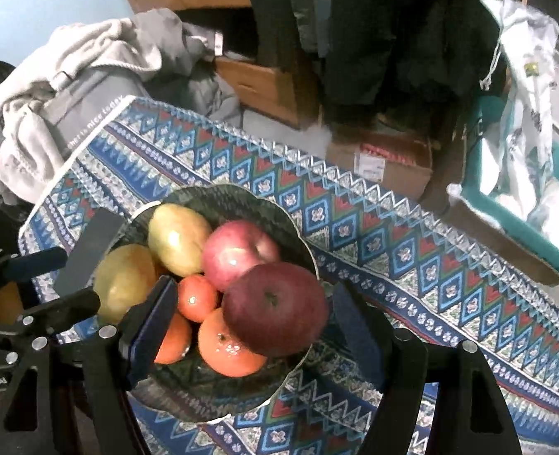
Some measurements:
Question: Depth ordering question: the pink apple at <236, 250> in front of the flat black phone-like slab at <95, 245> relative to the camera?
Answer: Yes

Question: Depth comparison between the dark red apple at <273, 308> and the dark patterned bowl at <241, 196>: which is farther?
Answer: the dark patterned bowl

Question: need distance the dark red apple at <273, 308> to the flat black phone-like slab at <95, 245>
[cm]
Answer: 30.4 cm or so.

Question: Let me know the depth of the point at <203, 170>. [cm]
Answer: Around 32.8 cm.

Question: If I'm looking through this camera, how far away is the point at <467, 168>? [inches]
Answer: Somewhere near 12.7 in.

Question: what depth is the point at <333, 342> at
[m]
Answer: The point at <333, 342> sits about 0.211 m away.

